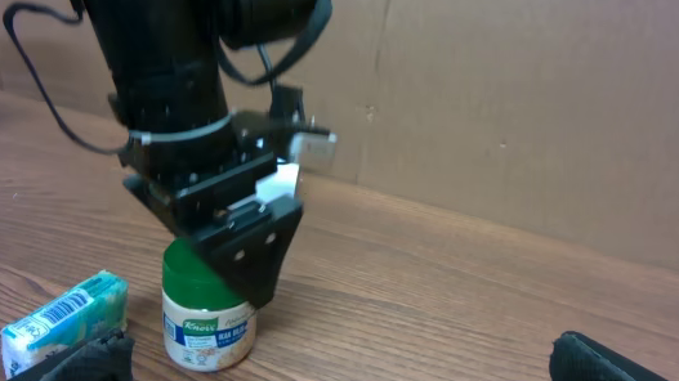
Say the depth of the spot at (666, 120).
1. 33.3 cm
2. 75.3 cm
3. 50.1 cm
3. 50.1 cm
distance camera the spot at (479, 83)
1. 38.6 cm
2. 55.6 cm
2. 55.6 cm
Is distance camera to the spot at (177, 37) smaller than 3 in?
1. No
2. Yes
1. No
